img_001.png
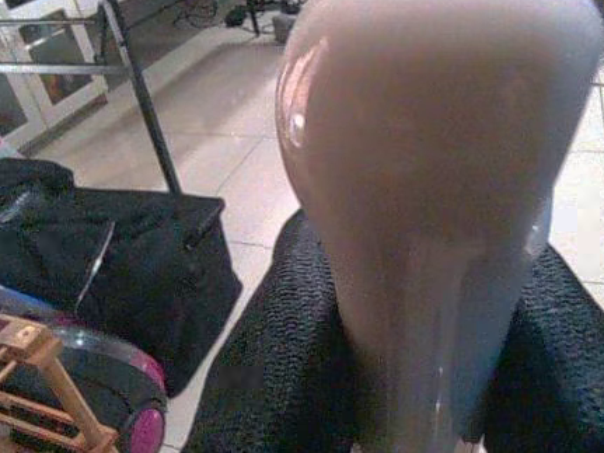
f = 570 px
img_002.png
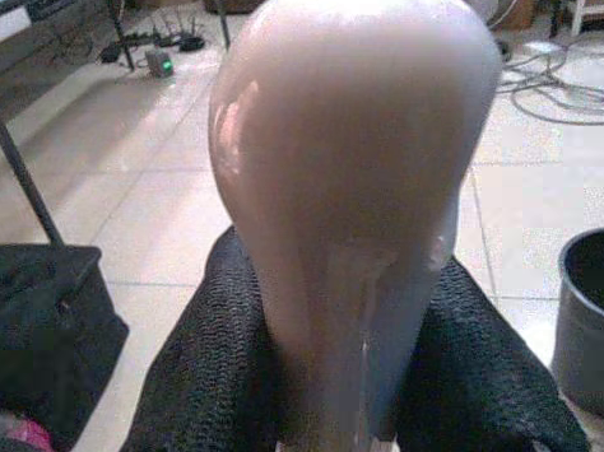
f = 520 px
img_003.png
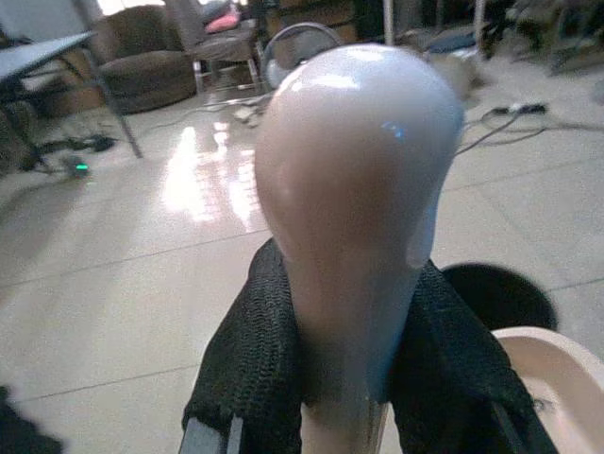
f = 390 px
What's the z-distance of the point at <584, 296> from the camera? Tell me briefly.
Approximately 35.9 inches.

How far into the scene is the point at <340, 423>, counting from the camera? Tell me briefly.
Around 3.1 inches.

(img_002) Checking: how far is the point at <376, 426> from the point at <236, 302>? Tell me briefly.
Estimated: 1.0 inches.

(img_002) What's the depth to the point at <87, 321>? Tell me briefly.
Looks like 36.5 inches.

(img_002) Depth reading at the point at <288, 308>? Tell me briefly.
Estimated at 2.4 inches.

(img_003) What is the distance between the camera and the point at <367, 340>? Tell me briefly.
Close to 2.4 inches.

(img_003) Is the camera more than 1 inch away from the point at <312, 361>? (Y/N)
Y

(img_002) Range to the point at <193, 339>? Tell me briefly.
Around 2.6 inches.

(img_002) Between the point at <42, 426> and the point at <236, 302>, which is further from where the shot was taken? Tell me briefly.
The point at <42, 426>, I'd say.

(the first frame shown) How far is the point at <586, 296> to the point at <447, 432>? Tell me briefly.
Just about 1.0 inches.

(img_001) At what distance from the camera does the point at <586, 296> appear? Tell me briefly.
Approximately 2.9 inches.

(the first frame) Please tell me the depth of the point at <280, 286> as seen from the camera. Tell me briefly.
Roughly 2.8 inches.

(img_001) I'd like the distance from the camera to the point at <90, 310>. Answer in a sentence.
It's 35.9 inches away.

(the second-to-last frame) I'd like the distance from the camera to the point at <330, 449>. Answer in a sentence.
It's 2.8 inches away.

